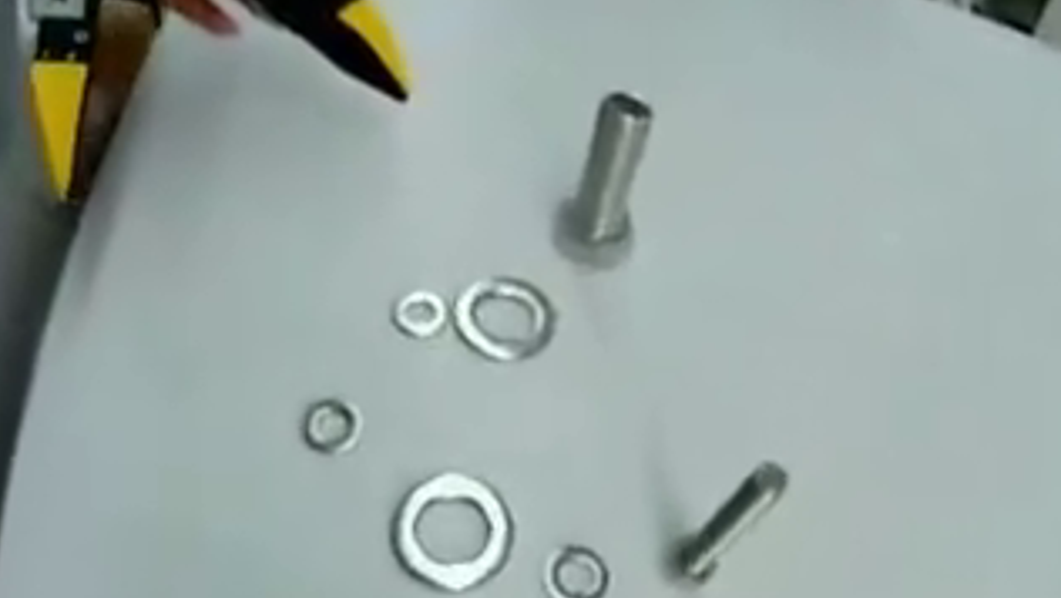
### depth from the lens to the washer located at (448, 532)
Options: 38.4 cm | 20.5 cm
20.5 cm

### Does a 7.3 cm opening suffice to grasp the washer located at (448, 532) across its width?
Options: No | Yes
Yes

